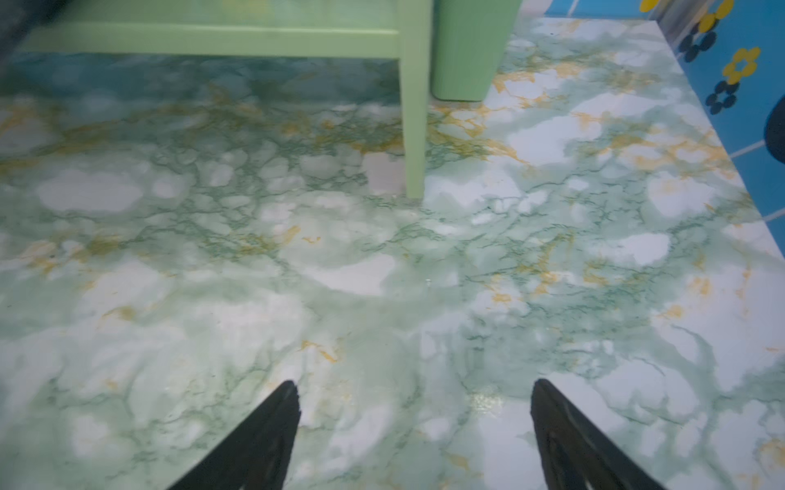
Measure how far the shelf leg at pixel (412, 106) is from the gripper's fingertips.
11.9 cm
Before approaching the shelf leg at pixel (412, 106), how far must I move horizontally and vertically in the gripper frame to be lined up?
right 0.1 cm and up 8.1 cm
